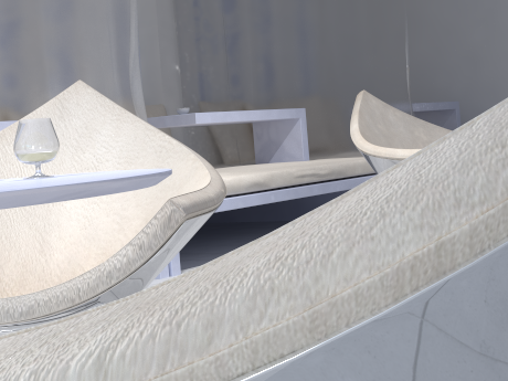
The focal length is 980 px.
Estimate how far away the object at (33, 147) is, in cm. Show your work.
Edge pixels: (36, 118), (36, 177)
Actual size ≈ 9.1 cm
Size in the image = 177 - 118 = 59 px
Distance from the camera = focal length * actual size / size in the image = 980 * 9.1 / 59 = 151.2 cm
